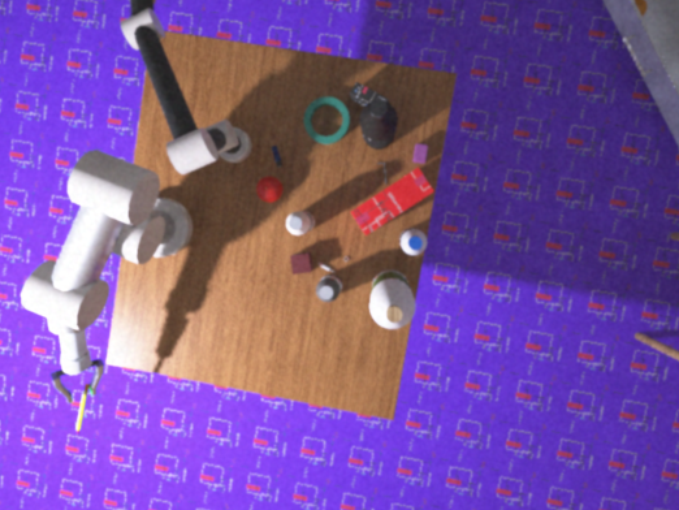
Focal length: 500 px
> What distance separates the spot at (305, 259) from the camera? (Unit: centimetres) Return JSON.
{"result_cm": 117.5}
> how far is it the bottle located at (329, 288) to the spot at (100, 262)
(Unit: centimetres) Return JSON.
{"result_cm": 46.9}
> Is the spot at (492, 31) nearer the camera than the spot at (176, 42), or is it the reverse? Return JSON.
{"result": "spot at (176, 42)"}
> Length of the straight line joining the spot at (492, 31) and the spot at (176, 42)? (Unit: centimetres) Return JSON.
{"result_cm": 114.2}
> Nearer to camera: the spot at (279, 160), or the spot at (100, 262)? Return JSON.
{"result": "spot at (100, 262)"}
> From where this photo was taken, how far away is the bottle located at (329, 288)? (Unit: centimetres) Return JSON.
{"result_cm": 110.8}
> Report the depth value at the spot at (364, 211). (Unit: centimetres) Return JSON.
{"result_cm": 109.6}
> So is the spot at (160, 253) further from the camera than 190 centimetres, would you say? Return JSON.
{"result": false}
